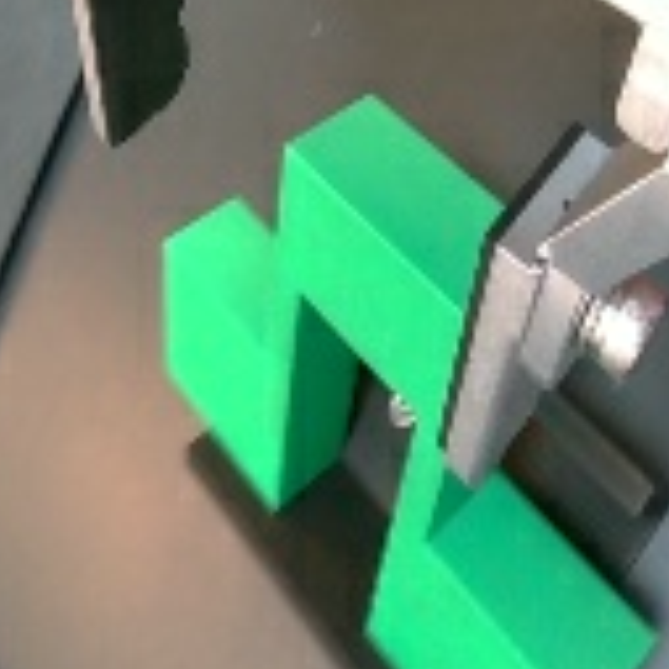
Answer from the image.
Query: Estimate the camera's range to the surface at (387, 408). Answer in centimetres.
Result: 27.4 centimetres
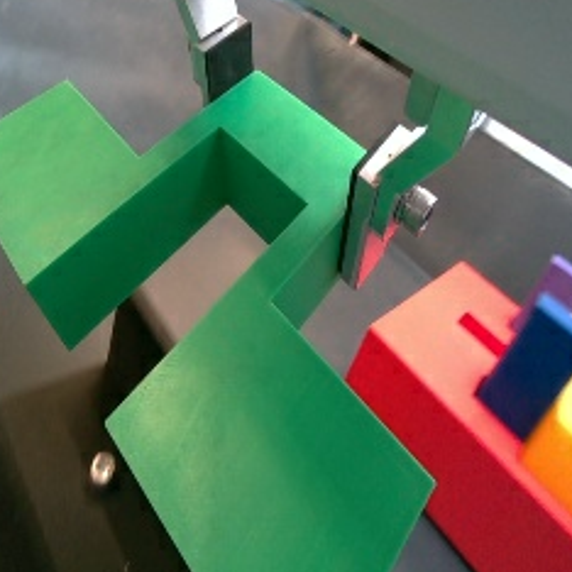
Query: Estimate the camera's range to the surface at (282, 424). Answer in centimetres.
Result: 9.3 centimetres
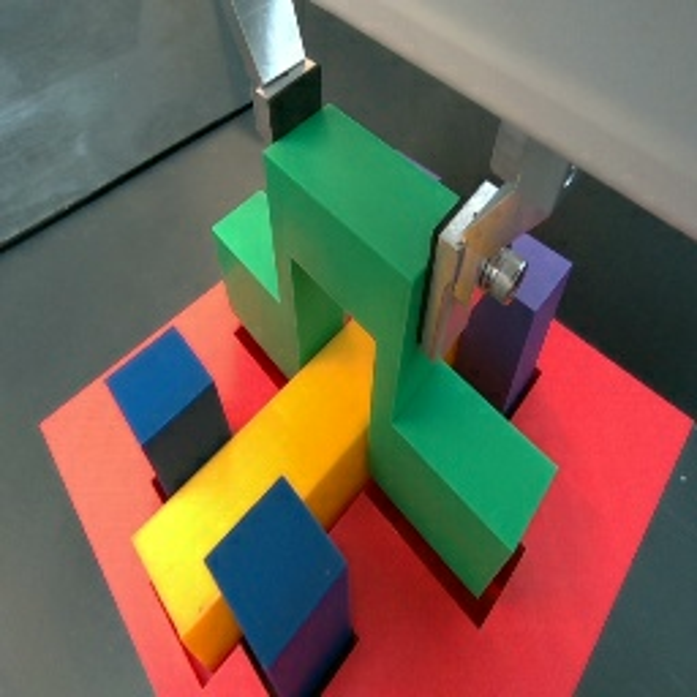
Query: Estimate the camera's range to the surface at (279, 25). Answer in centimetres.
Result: 13.4 centimetres
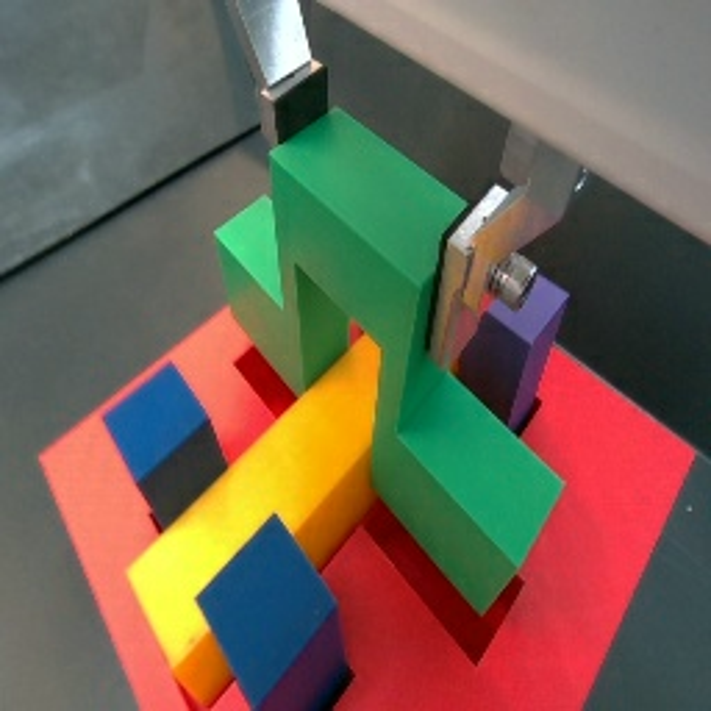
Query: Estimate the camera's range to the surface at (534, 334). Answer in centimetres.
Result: 17.1 centimetres
